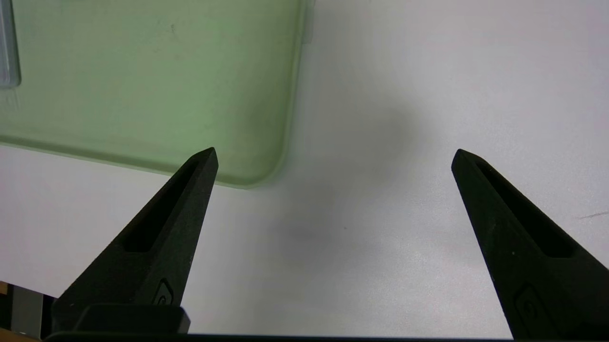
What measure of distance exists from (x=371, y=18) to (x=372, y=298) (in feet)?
0.640

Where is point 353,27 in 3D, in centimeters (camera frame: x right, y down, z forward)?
(3.1, -10.0, 21.0)

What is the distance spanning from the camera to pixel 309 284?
0.762ft

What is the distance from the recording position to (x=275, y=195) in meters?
0.233

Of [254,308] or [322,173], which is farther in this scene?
[254,308]

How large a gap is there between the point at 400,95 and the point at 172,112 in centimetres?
17.5

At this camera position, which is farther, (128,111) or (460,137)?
(128,111)

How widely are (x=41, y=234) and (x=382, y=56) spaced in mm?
345

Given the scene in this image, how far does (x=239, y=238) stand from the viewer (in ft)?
0.797

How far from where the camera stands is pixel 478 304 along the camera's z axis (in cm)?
20.5

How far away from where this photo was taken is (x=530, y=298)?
0.072m

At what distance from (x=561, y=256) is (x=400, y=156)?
0.463 feet

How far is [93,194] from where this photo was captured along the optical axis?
273 mm

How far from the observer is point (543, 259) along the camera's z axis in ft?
0.225

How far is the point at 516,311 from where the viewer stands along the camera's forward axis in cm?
7.7

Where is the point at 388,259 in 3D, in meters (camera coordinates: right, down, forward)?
(0.057, 0.061, 0.217)

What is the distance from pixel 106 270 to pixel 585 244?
249 mm

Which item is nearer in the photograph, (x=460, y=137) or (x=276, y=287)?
(x=460, y=137)

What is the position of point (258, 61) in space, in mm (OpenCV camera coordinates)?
(-36, -82, 226)

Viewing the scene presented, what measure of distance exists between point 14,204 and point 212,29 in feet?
0.860

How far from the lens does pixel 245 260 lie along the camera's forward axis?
0.797 ft
